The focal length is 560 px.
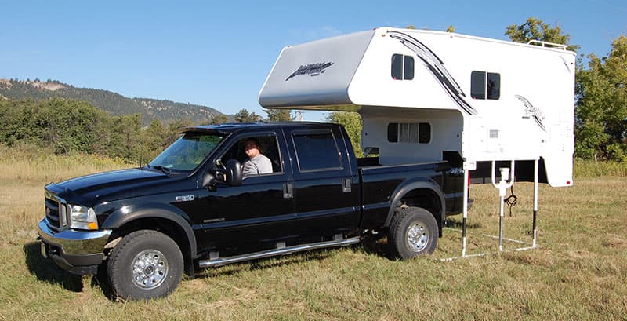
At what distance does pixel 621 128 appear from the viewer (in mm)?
28844

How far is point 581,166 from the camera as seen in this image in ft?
72.6

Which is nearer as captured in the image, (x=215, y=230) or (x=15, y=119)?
(x=215, y=230)

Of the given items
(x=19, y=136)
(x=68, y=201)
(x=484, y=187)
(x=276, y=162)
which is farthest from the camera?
(x=19, y=136)

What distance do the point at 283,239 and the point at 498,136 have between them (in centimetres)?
364

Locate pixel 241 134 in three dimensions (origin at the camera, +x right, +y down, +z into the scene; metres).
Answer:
(-0.84, -0.30, 6.46)

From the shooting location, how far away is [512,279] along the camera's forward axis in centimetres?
643

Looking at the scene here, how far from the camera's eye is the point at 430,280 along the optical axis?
6344 millimetres

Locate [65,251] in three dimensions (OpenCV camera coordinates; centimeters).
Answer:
(-239, 88, 539)

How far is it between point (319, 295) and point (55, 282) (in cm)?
298

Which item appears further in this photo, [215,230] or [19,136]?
[19,136]

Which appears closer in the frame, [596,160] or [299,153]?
[299,153]

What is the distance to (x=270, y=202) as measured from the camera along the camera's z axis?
6332 millimetres

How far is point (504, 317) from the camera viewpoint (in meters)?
5.14

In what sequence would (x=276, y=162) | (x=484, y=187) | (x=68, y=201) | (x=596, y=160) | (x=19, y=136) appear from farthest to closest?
(x=19, y=136), (x=596, y=160), (x=484, y=187), (x=276, y=162), (x=68, y=201)

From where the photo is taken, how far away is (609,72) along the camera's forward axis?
96.6 feet

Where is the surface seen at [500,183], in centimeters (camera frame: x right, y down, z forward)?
(260, 32, 779)

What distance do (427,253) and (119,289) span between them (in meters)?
4.07

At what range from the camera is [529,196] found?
14.4 metres

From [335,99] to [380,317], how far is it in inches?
114

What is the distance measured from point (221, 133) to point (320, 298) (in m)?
2.18

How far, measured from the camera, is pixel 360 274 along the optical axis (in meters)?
6.65

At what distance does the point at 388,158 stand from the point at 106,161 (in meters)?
13.7
